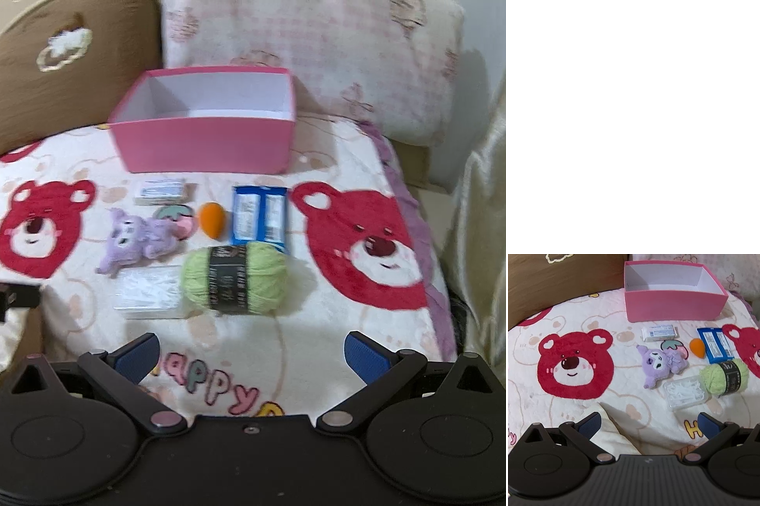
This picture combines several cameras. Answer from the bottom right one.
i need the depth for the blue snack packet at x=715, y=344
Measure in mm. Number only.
374
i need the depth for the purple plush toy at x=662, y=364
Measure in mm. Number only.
325
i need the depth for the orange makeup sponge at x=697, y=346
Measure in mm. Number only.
356
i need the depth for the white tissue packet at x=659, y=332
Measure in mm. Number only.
378
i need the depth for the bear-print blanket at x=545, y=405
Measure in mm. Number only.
301
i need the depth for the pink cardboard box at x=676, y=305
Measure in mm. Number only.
360
